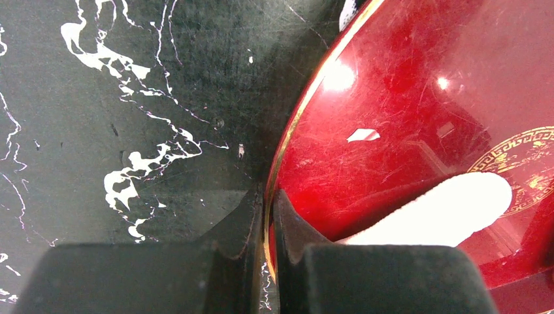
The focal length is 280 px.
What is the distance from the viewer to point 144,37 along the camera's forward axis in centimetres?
10.4

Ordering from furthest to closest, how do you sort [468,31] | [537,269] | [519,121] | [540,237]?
[537,269]
[540,237]
[519,121]
[468,31]

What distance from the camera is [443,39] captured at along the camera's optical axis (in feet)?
0.372

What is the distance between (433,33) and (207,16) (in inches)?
3.49

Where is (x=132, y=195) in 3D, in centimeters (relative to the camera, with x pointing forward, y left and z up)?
(14.9, 7.4, -1.9)

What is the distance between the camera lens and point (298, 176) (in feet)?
0.480

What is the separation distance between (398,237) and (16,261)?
23.8cm

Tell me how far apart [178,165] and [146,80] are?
44mm

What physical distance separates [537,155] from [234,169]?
0.167 metres

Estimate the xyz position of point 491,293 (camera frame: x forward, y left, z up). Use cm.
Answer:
(23.9, -18.8, -11.4)

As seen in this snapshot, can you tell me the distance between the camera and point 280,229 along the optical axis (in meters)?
0.089

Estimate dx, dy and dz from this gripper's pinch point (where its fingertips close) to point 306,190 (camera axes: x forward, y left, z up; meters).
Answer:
(0.003, -0.021, 0.001)

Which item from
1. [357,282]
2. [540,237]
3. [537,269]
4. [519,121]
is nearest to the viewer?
[357,282]

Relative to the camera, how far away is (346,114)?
128 millimetres

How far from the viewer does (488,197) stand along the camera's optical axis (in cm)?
16.9

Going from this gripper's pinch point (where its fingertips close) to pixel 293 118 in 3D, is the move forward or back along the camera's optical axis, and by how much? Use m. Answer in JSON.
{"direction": "back", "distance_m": 0.032}

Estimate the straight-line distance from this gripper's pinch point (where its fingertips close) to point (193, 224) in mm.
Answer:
51

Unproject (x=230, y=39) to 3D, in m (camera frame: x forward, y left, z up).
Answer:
(0.108, 0.016, 0.046)

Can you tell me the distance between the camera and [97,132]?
0.125m

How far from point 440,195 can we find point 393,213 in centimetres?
2.8

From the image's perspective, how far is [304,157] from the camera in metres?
0.139

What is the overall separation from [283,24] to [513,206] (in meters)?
0.186

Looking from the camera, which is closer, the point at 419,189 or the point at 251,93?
the point at 251,93

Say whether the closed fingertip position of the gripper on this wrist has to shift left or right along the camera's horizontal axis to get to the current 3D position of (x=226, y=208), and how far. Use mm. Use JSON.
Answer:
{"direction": "left", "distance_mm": 24}

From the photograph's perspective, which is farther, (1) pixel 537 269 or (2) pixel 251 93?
(1) pixel 537 269

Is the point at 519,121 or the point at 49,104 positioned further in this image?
the point at 519,121

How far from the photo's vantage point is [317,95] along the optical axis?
0.121 metres
